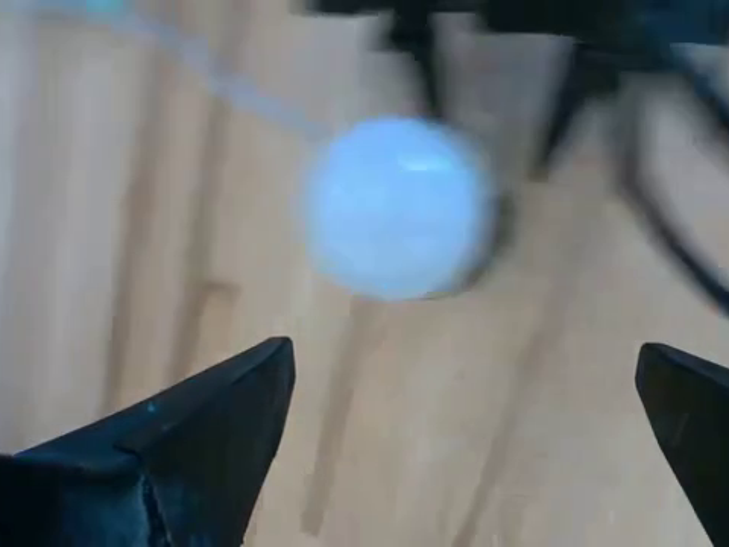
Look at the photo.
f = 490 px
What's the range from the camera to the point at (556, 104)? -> About 258 millimetres
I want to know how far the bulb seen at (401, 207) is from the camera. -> About 146 millimetres
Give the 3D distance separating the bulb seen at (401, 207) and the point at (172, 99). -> About 233 millimetres
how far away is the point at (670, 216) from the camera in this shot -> About 260 millimetres
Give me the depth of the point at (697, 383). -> About 80 millimetres
